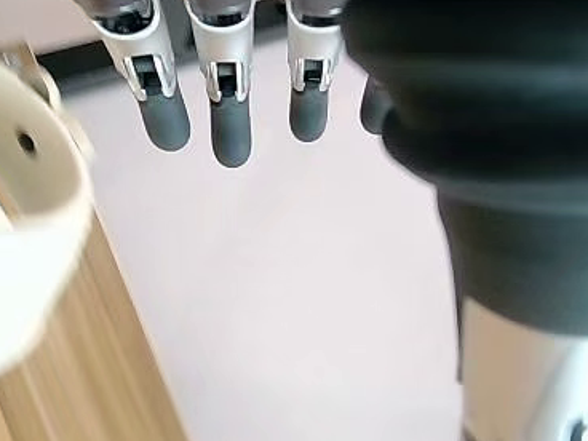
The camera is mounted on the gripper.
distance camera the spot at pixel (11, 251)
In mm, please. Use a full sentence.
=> Along the camera's viewing axis, the spot at pixel (11, 251) is 127 millimetres out.
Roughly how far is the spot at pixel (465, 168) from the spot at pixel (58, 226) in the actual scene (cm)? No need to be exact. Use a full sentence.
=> Going straight from the spot at pixel (465, 168) to the spot at pixel (58, 226) covers 12 centimetres.
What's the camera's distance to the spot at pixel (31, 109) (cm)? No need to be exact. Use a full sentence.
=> Relative to the camera, the spot at pixel (31, 109) sits at a depth of 14 centimetres.
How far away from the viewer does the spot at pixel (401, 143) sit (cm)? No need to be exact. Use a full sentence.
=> The distance between the lens and the spot at pixel (401, 143) is 6 centimetres.
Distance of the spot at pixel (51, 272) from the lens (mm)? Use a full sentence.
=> From the viewpoint of this photo, the spot at pixel (51, 272) is 152 millimetres away.
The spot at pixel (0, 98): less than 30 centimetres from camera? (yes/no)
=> Yes.
